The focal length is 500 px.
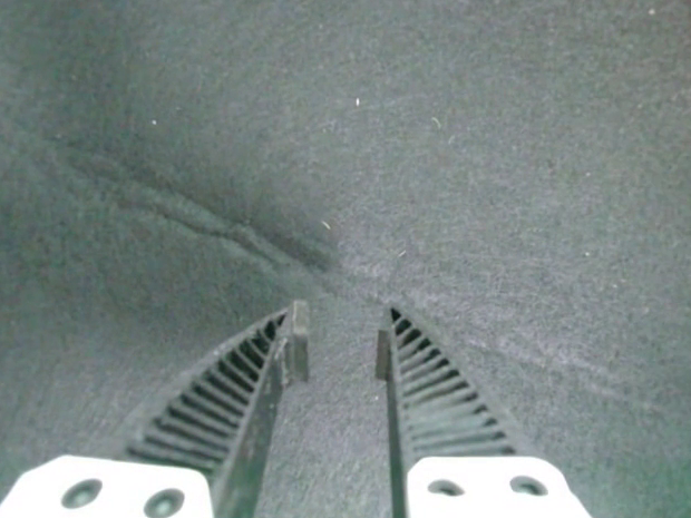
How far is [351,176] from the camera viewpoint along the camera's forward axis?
6.97 inches

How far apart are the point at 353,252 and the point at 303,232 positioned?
0.73 inches

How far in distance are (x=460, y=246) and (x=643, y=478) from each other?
0.093 metres

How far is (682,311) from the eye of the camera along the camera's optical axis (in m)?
0.171

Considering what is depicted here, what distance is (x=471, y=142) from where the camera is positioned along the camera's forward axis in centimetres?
18.1

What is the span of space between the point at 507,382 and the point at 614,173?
84 millimetres

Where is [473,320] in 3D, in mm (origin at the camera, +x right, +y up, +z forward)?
(43, -21, 168)

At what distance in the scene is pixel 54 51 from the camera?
180mm

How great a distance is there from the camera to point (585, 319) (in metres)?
0.169

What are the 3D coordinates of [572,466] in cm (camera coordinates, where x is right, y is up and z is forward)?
(7.2, -6.6, 16.0)

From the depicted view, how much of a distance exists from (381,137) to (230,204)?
2.30 inches

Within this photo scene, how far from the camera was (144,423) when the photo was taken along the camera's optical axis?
87 millimetres

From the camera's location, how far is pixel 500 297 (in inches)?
6.70

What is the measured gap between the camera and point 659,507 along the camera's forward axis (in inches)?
6.26

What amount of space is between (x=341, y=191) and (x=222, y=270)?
49 millimetres

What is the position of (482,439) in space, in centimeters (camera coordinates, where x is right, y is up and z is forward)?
(2.4, -3.1, 8.8)

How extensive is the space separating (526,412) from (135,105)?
169mm

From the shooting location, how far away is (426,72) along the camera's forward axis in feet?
0.605
